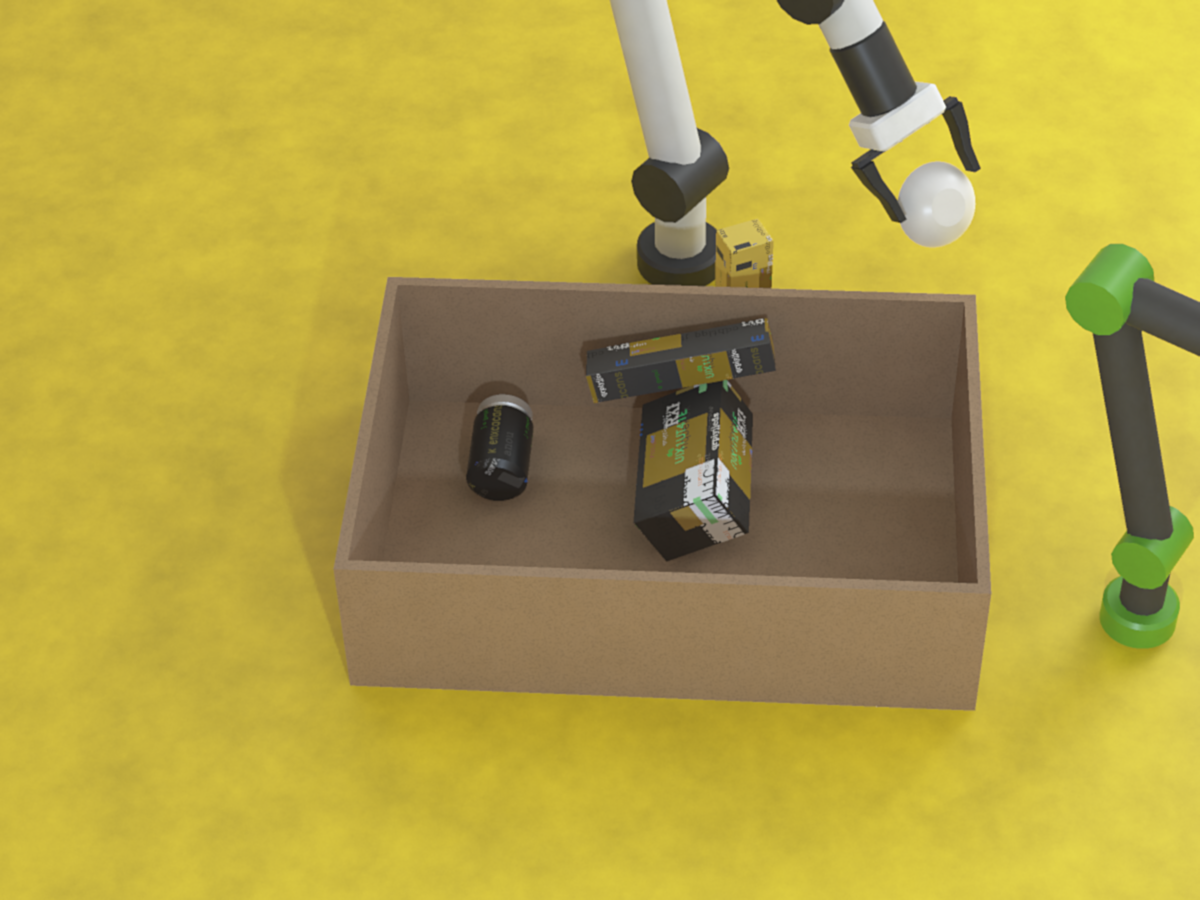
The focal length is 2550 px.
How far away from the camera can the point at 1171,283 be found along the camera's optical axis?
2841mm

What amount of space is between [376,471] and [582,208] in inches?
22.37

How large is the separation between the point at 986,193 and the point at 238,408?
90.0 centimetres

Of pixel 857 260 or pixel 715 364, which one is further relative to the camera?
pixel 857 260

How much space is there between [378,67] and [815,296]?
2.642 feet

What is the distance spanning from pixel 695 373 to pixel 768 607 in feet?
1.101

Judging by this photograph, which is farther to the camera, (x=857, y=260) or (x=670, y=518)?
(x=857, y=260)

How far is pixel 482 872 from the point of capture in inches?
91.03

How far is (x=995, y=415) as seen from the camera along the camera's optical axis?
106.43 inches

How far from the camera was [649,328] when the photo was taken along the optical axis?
8.637 feet

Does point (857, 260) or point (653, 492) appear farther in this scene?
point (857, 260)

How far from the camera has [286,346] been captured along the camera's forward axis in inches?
110.18

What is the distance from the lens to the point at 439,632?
7.871 feet

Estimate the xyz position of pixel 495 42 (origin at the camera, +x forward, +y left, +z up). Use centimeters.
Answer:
(317.3, 13.0, 50.7)

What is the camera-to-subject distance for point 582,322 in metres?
2.633

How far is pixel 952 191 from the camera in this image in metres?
2.543

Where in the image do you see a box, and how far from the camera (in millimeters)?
(680,360), 2576 millimeters

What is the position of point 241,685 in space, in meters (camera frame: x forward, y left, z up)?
(2.469, 0.347, -0.228)
